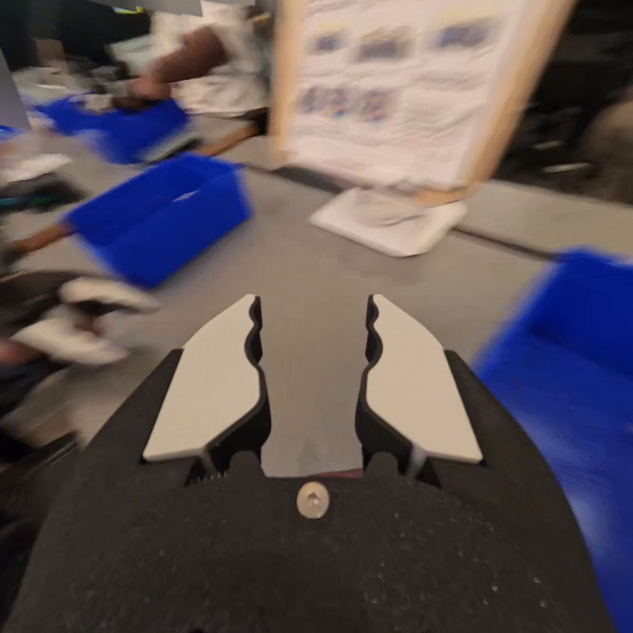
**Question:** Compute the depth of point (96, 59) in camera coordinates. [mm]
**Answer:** ~2723 millimeters

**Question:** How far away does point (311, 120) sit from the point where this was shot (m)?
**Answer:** ~0.386 meters

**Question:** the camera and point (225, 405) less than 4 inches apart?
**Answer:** yes

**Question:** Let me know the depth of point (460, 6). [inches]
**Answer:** ~9.8 inches

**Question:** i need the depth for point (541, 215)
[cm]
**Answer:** ~42.8 centimeters

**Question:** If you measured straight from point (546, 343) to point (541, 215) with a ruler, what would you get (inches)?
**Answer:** ~10.1 inches

